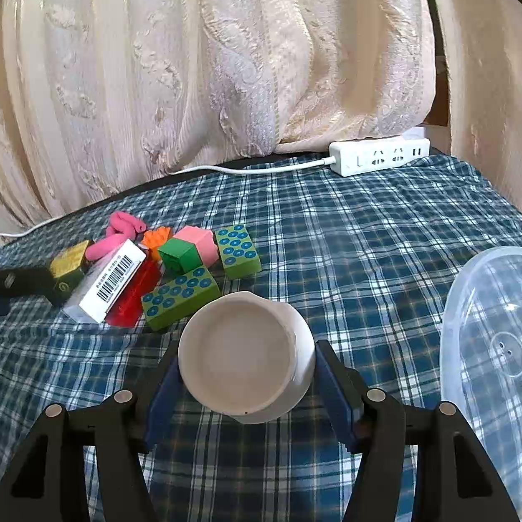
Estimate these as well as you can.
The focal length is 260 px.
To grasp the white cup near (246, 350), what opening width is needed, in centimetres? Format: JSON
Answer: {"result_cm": 5.7}
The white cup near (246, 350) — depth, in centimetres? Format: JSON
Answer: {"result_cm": 10.4}
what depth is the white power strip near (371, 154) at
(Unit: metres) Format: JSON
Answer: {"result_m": 0.299}
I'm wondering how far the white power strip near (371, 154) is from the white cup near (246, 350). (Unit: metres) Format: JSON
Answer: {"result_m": 0.326}
